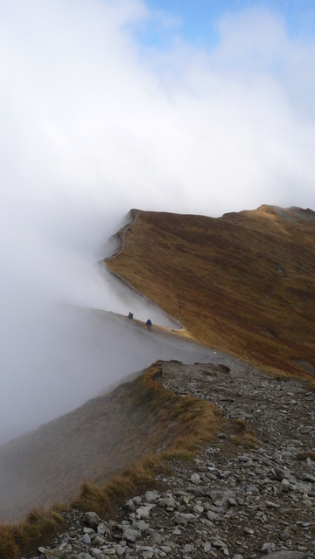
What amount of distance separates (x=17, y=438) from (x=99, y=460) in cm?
1668

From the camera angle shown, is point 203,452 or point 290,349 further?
point 290,349

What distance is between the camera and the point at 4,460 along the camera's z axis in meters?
26.5

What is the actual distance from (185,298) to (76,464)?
2025 inches

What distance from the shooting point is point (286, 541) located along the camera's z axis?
760 centimetres

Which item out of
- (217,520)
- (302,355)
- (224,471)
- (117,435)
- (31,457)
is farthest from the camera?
(302,355)

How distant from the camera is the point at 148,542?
24.6ft

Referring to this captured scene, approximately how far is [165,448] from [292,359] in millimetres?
48327

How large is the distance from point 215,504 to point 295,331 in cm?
6889

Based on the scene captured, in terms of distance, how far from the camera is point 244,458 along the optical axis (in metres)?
11.7

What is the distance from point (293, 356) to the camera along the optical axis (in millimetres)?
59531

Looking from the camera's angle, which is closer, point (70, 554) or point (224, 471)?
point (70, 554)

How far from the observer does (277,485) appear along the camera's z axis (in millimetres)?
10008

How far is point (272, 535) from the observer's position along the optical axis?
7.79 metres

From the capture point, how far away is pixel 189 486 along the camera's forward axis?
388 inches

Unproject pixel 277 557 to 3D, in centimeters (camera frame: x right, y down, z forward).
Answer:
(200, 462, 682)

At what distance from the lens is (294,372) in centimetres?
5044

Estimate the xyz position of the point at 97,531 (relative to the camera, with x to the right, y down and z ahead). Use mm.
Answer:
(-1137, 4791, 7805)

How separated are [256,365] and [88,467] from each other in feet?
80.0

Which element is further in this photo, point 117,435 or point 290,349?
point 290,349

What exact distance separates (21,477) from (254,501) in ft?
60.2

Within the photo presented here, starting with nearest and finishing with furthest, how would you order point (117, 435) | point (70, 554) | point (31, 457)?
point (70, 554) → point (117, 435) → point (31, 457)

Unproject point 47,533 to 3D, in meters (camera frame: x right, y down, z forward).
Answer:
(-2.05, 4.76, 7.70)
